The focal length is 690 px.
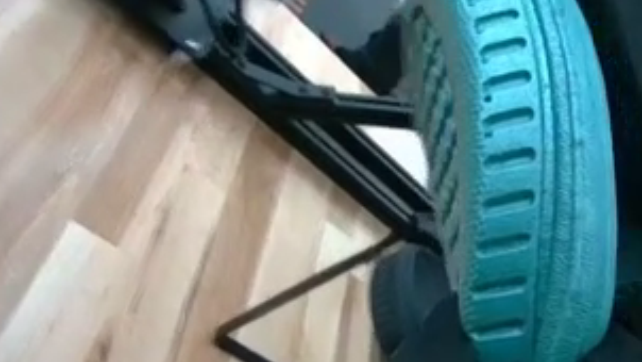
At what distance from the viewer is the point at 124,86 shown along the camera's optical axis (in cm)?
55.0

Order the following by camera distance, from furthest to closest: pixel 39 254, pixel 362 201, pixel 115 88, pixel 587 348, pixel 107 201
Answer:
1. pixel 362 201
2. pixel 115 88
3. pixel 107 201
4. pixel 39 254
5. pixel 587 348

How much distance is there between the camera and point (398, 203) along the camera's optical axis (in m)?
0.719

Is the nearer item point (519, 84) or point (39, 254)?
point (519, 84)

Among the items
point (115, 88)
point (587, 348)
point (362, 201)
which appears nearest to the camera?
point (587, 348)

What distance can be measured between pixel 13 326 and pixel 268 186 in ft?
0.828

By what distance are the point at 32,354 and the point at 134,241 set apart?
0.344ft

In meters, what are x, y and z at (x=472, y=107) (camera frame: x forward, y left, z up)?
(0.091, -0.021, 0.010)

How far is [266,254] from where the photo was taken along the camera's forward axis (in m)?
0.568

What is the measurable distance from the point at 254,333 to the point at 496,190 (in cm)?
44.7

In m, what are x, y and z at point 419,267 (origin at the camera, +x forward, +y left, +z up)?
(0.356, -0.052, -0.045)

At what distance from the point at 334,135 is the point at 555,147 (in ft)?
1.988

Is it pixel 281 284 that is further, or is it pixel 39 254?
pixel 281 284

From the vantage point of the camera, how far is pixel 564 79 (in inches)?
3.54

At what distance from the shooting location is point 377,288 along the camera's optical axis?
1.151ft

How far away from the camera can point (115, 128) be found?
524 mm

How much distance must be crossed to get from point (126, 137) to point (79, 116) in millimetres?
34

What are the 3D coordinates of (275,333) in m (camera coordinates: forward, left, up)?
(0.530, 0.032, -0.114)

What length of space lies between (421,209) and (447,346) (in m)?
0.672

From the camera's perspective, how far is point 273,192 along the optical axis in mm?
611

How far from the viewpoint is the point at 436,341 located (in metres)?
0.084

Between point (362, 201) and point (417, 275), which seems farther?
point (362, 201)

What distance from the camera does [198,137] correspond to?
0.580 metres
